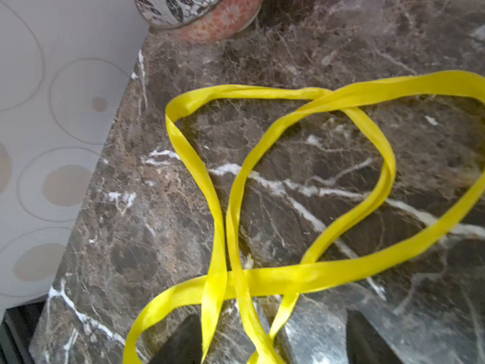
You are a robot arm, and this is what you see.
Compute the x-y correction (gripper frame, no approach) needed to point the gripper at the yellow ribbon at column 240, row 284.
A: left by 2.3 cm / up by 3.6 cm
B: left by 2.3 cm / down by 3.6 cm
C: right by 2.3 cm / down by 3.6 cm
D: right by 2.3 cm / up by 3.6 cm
B

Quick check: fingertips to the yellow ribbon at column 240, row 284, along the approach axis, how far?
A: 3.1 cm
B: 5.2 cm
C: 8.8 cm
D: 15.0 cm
B

